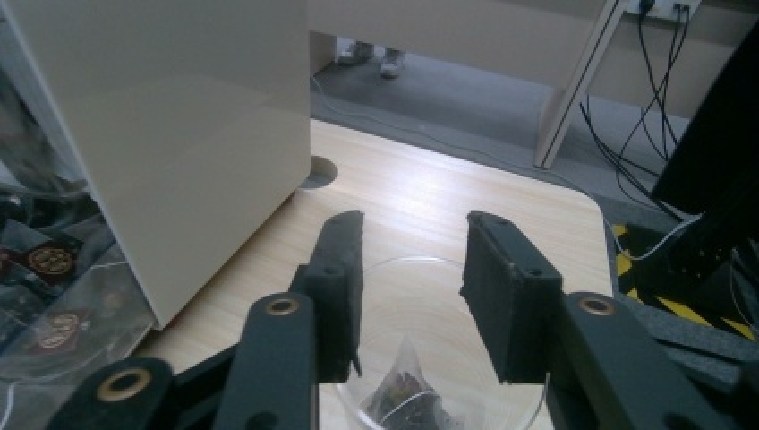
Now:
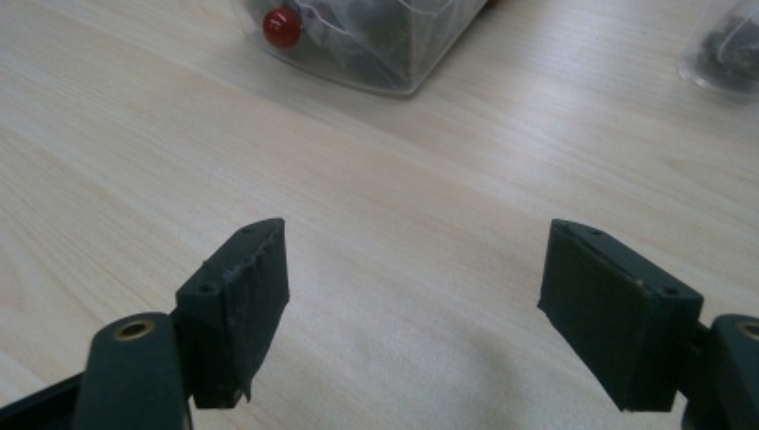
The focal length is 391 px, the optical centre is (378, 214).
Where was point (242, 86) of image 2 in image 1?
out of view
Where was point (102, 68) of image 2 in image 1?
out of view
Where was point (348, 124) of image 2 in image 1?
out of view
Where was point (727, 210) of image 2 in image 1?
out of view
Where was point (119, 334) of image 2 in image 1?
on the gripper
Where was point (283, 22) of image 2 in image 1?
out of view
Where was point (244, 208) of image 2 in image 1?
out of view
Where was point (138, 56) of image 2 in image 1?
out of view
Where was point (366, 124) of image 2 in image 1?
out of view
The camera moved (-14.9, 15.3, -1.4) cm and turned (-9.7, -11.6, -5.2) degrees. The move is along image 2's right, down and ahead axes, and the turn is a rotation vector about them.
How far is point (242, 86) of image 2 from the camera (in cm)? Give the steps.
Match in image 1: out of view, so can't triangulate
Depth ≈ 20.5 cm
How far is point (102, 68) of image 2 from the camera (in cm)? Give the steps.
Match in image 1: out of view, so can't triangulate
Depth ≈ 21.4 cm
